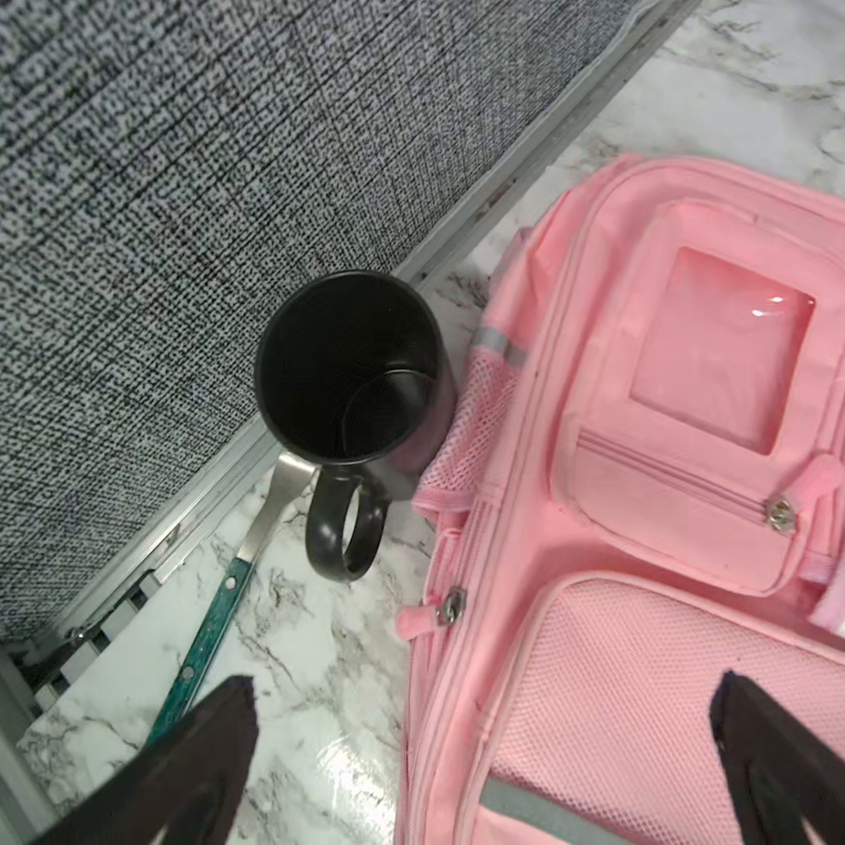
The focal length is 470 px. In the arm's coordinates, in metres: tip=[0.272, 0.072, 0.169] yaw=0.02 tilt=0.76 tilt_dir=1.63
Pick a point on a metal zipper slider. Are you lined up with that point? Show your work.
Metal zipper slider: at (448, 607)
Going straight down, the gripper lands at: (477, 640)
Gap right in the picture ~ -0.012 m
Gap up in the picture ~ 0.010 m
Picture right, in the arm's axes = (cos(yaw), sin(yaw)) = (cos(0.02), sin(0.02)) = (1.000, 0.020)
Picture up, in the arm's axes = (-sin(yaw), cos(yaw)) = (-0.020, 1.000)
Move = gap right * picture right + gap up * picture up = -0.012 * (1.000, 0.020) + 0.010 * (-0.020, 1.000) = (-0.012, 0.010) m
Goal = tip + move = (0.272, 0.072) + (-0.012, 0.010) = (0.260, 0.082) m
Distance to move = sqrt((-0.012)**2 + 0.010**2) = 0.016 m
Lined up (within 0.02 m)? 0.016 < 0.02, so yes
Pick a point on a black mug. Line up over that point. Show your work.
Black mug: at (349, 372)
Going straight down, the gripper lands at: (477, 640)
Gap right in the picture ~ -0.070 m
Gap up in the picture ~ 0.120 m
Picture right, in the arm's axes = (cos(yaw), sin(yaw)) = (cos(0.02), sin(0.02)) = (1.000, 0.020)
Picture up, in the arm's axes = (-sin(yaw), cos(yaw)) = (-0.020, 1.000)
Move = gap right * picture right + gap up * picture up = -0.070 * (1.000, 0.020) + 0.120 * (-0.020, 1.000) = (-0.072, 0.119) m
Goal = tip + move = (0.272, 0.072) + (-0.072, 0.119) = (0.200, 0.191) m
Distance to move = sqrt((-0.072)**2 + 0.119**2) = 0.139 m
Already lined up (within 0.02 m)? 0.139 >= 0.02, so no
